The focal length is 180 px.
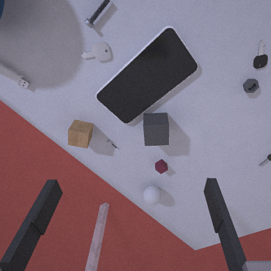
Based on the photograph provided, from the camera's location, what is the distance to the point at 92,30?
250mm

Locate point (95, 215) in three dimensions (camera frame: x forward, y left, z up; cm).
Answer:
(217.5, 46.0, -93.3)

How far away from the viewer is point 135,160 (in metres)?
0.39

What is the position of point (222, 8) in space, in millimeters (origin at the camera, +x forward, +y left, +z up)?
(222, -111, 161)

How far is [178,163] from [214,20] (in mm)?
261

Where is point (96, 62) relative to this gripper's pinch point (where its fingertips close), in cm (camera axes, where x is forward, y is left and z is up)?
(14.7, 5.4, 14.1)

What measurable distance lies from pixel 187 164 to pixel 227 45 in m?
0.24

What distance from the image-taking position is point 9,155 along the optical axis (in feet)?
5.44

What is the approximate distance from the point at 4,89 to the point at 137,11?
237mm

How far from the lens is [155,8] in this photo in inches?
9.03

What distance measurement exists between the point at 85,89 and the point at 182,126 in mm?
177

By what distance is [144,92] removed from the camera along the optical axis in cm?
28.8

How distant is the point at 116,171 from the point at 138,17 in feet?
0.96

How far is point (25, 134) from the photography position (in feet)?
4.97

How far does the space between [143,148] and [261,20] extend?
10.65 inches

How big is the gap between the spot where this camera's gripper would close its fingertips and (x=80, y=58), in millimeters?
219

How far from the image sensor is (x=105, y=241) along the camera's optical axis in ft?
8.35

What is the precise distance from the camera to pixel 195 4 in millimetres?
223

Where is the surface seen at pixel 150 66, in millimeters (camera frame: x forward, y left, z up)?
(264, -22, 99)

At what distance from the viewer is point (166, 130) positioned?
28.8 centimetres
